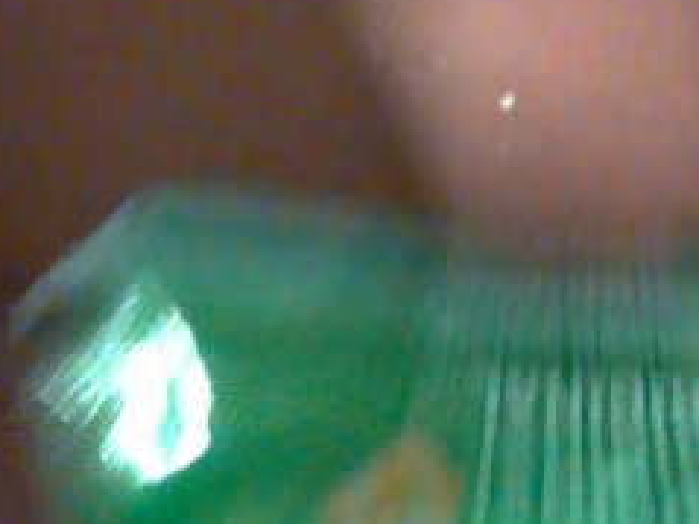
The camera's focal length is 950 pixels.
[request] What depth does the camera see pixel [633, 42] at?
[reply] around 14.2 centimeters
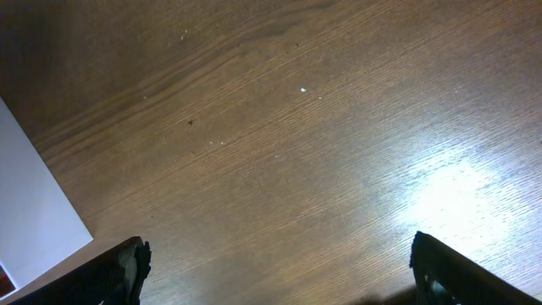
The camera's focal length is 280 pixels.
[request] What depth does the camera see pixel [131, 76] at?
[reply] around 28.7 centimeters
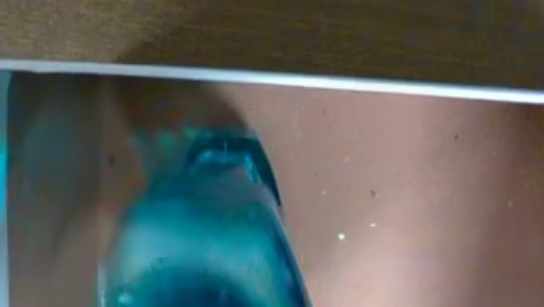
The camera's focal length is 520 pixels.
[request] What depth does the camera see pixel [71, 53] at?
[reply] around 19.5 centimeters
